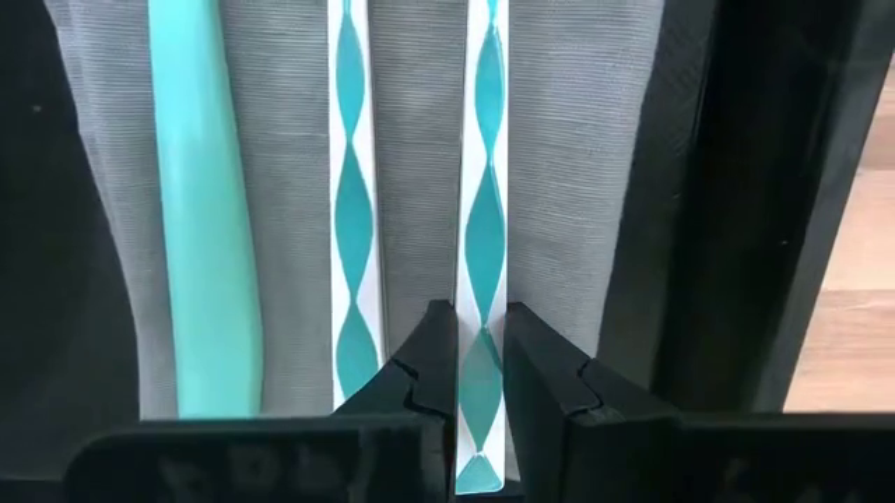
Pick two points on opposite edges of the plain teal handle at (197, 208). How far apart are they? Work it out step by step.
True size ≈ 1.8 cm
Edges: (163, 211), (247, 204)
Apparent size = √((247 - 163)² + (211 - 204)²) = 84 px
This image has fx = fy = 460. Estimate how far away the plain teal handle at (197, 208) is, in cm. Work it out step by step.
Distance = focal length × true size / apparent size = 460 × 1.8 / 84 = 9.9 cm
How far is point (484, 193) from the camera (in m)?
0.100
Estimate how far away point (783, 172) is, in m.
0.100
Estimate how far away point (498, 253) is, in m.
0.104
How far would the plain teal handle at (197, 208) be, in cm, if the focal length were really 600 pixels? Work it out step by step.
Distance = focal length × true size / apparent size = 600 × 1.8 / 84 = 12.9 cm
